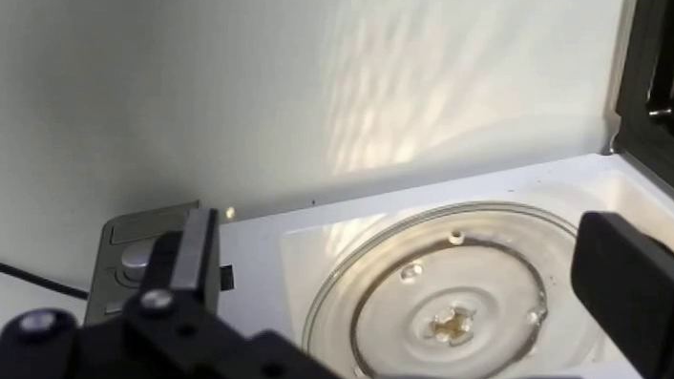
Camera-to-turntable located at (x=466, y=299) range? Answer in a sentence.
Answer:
The z-distance from the camera to the turntable located at (x=466, y=299) is 23.1 inches.
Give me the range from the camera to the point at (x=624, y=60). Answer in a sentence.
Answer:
In this image, the depth of the point at (x=624, y=60) is roughly 21.3 inches.
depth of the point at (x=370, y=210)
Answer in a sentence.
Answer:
The point at (x=370, y=210) appears at a camera distance of 21.1 inches.
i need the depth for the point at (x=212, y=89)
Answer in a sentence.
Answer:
The point at (x=212, y=89) has a depth from the camera of 19.1 inches.
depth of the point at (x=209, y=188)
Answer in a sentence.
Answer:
The distance from the camera to the point at (x=209, y=188) is 20.9 inches.
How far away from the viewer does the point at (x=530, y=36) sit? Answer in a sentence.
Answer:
In this image, the depth of the point at (x=530, y=36) is roughly 20.4 inches.
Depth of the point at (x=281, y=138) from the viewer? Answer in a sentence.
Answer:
From the lens, the point at (x=281, y=138) is about 20.5 inches away.
